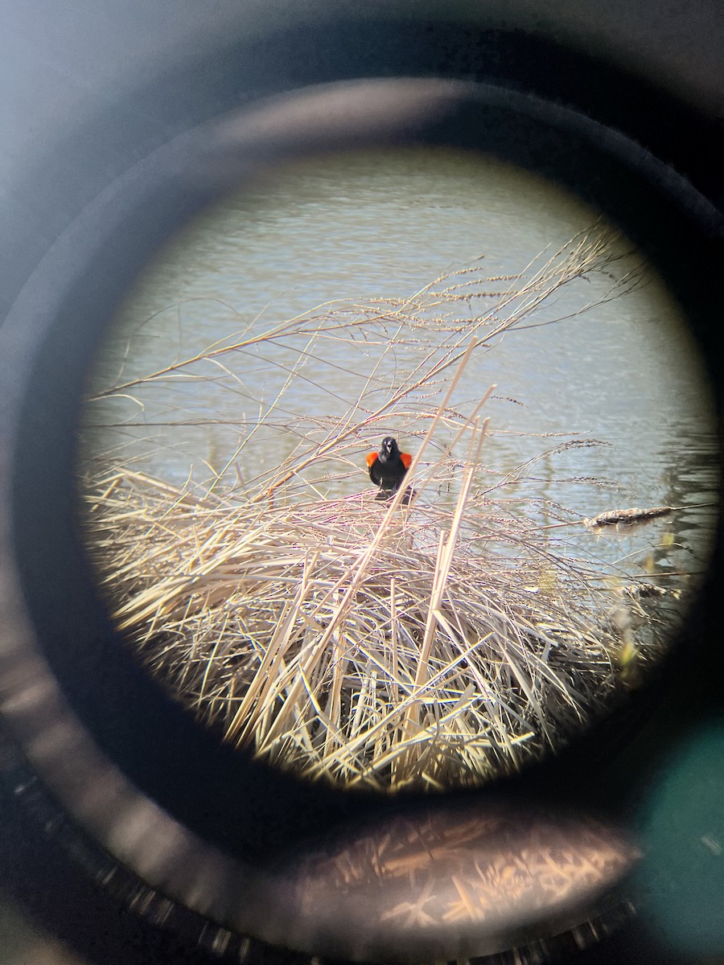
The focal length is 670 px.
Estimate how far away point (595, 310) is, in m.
1.68
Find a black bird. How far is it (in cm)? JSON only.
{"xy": [388, 468], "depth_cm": 169.2}
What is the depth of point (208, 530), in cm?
164.3
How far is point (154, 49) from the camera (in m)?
1.51
